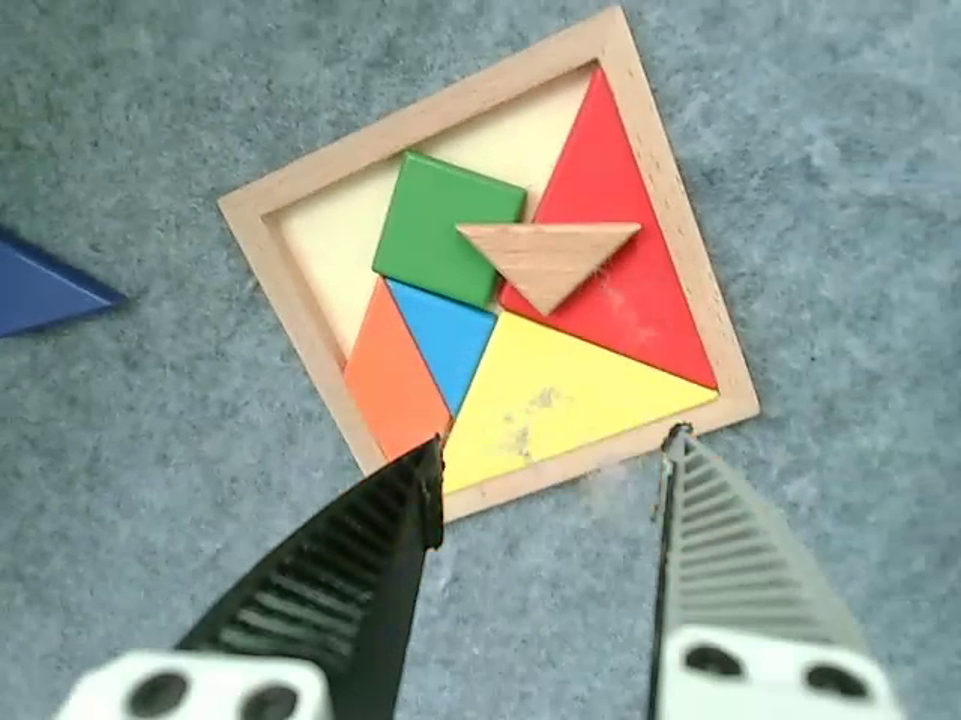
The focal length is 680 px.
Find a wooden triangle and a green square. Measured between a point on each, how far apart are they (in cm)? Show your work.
Wooden triangle: at (548, 260), depth ~ 18.0 cm
Green square: at (448, 225), depth ~ 18.8 cm
Offset across the image ~ 2.9 cm
Depth offset = 18.8 - 18.0 = 0.8 cm
Distance = sqrt(offset across the image**2 + depth offset**2) = sqrt(2.9**2 + 0.8**2) = 3.0 cm
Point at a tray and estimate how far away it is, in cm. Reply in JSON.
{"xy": [668, 210], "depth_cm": 18.2}
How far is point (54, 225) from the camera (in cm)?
21.1
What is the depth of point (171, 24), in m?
0.189
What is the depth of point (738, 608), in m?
0.083
